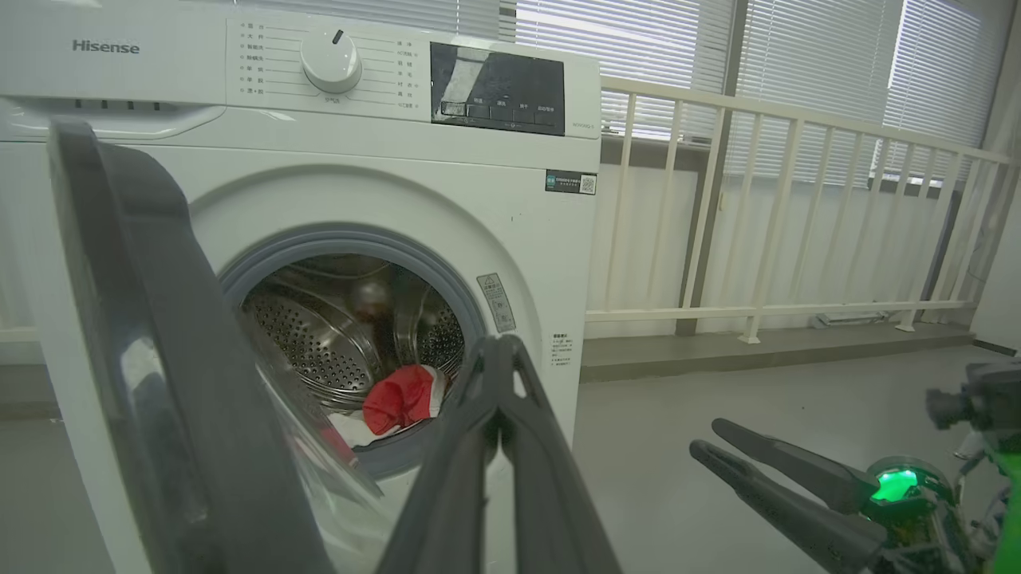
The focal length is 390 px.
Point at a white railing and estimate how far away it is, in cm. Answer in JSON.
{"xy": [902, 269], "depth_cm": 203.4}
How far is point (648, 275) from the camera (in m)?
1.70
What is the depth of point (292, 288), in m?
0.78
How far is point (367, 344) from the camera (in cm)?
83.6
